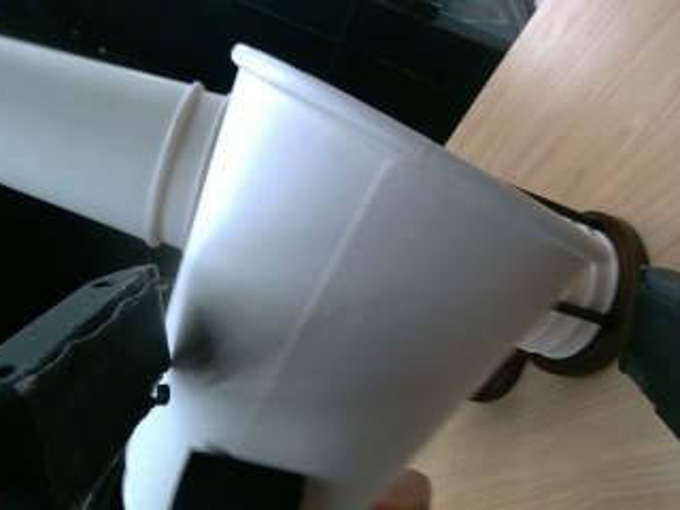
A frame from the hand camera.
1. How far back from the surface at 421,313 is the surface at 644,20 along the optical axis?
223 mm.
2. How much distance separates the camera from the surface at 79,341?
66 mm.
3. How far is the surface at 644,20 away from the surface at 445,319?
340 mm.
